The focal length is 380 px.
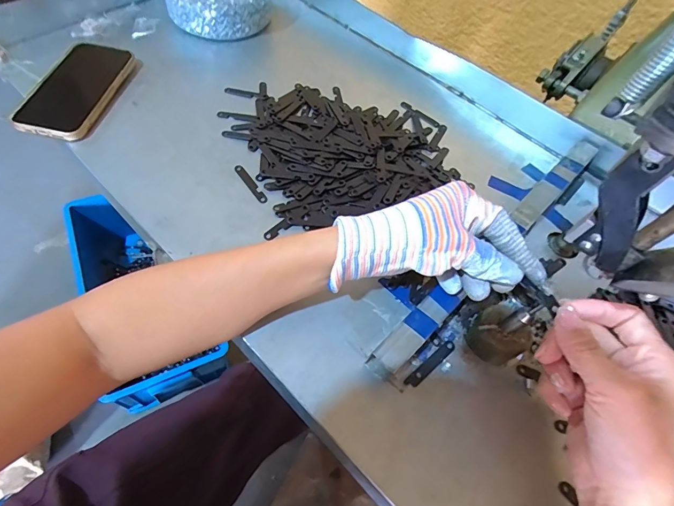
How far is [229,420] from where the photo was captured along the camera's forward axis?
481 mm

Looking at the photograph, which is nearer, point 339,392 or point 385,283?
point 339,392

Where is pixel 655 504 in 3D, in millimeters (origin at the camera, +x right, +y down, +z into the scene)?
(157, 125, 210)

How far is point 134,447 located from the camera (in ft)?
1.43

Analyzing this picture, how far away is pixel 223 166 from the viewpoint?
363 mm

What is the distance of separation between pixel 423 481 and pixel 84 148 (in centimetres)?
40.6

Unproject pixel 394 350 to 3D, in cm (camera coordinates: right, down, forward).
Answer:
(3.8, 6.7, 26.7)

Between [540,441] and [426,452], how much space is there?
87mm

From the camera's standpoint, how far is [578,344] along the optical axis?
0.25 metres

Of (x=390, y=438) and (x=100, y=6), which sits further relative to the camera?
(x=100, y=6)

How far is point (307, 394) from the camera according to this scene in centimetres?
26.8

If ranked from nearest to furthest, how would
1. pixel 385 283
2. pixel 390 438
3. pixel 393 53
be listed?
pixel 390 438 < pixel 385 283 < pixel 393 53

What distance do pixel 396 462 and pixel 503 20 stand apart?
1201mm

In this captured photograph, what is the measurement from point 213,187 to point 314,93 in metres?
0.18

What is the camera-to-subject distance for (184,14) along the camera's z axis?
0.45 metres

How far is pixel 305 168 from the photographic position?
1.207 ft

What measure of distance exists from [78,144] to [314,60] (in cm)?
30.3

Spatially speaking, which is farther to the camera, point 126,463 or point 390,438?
point 126,463

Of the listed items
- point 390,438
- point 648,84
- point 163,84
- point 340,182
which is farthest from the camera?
point 163,84

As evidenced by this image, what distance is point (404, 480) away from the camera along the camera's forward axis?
24.9 centimetres

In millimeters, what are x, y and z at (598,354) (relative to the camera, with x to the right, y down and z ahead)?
(151, 59, 242)

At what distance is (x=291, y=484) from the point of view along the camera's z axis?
925 mm

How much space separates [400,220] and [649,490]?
0.614ft
